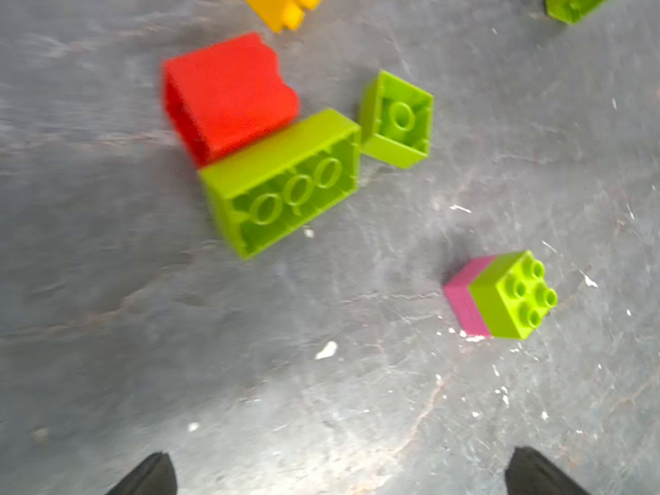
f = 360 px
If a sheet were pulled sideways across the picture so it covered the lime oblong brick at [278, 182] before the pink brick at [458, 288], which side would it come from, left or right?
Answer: left
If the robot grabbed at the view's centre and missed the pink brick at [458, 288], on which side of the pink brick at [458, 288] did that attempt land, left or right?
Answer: left
